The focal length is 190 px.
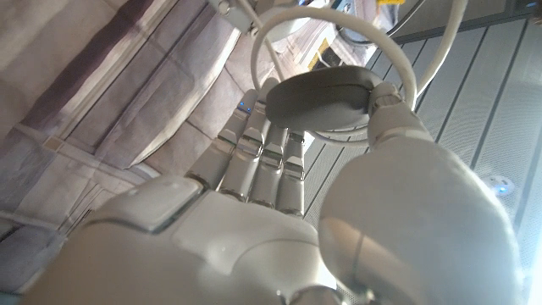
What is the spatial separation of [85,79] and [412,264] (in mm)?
613

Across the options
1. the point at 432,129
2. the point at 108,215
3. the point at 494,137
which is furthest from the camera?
the point at 432,129

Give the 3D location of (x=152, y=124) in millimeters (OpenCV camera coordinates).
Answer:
(-326, -87, 505)

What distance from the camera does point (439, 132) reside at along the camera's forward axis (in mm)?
1274

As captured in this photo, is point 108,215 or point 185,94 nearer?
point 108,215

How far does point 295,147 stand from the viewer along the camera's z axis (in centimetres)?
13.8

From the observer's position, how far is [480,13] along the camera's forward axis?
153.8 cm

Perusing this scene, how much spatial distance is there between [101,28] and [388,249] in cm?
62.3

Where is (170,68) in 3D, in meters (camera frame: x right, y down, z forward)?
(-0.273, -0.221, 0.494)

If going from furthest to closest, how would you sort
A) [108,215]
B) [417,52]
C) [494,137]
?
1. [417,52]
2. [494,137]
3. [108,215]

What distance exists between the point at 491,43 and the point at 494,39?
3.8 centimetres

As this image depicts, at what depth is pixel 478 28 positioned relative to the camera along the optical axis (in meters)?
1.531

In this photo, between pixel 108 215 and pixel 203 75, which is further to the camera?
pixel 203 75

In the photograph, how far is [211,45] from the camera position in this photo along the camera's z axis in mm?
522

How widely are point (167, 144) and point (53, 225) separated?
30.9 centimetres

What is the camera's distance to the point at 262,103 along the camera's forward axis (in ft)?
0.439

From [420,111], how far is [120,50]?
1796mm

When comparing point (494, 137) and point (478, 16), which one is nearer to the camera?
point (494, 137)

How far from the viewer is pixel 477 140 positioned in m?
1.118

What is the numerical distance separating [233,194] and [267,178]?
1.00 inches

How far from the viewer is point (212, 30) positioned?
0.517 m

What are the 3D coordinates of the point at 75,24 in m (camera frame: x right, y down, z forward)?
(-0.416, -0.261, 0.394)

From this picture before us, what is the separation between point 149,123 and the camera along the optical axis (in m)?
0.502
